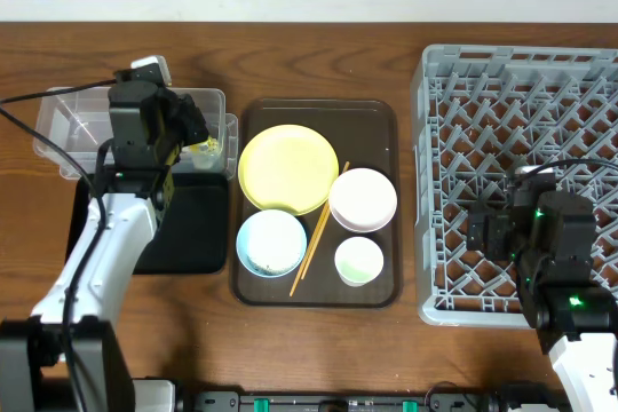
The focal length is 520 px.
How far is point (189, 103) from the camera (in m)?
0.71
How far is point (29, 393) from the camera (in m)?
0.43
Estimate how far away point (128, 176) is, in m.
0.60
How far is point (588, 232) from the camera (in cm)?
55.1
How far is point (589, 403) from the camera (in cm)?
48.6
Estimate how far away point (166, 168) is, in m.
0.64
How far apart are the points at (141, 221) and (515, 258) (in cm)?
45.3
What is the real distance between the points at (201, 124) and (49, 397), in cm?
40.5
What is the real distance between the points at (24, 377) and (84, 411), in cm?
5.6
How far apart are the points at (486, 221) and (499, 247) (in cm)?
4.3
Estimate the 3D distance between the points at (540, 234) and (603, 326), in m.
0.12
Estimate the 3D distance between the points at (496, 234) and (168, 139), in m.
0.45
